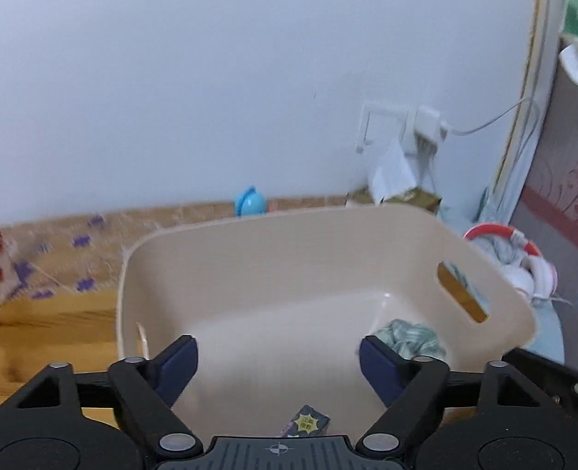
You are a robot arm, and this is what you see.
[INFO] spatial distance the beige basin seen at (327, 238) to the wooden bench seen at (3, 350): 375 mm
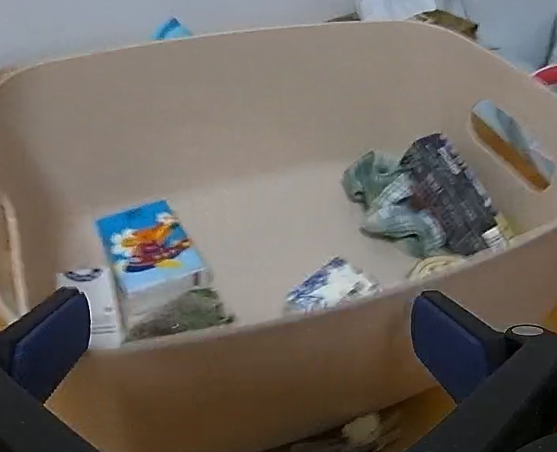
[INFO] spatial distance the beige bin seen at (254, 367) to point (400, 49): 269 mm
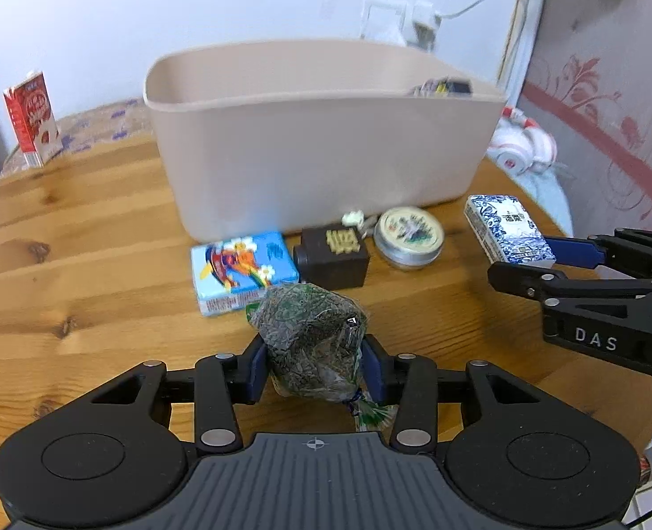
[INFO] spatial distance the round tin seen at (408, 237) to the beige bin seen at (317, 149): 95 mm
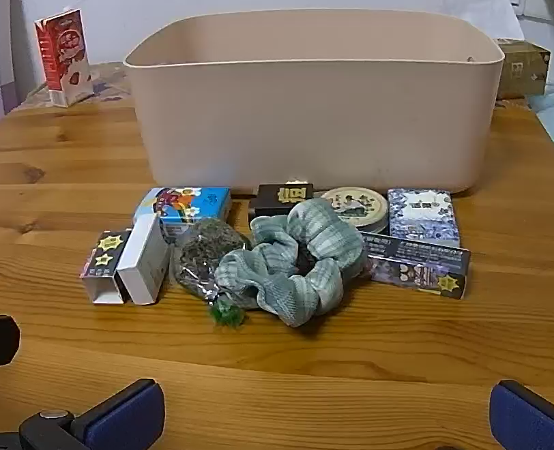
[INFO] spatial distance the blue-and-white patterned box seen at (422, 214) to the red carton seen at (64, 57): 538 mm
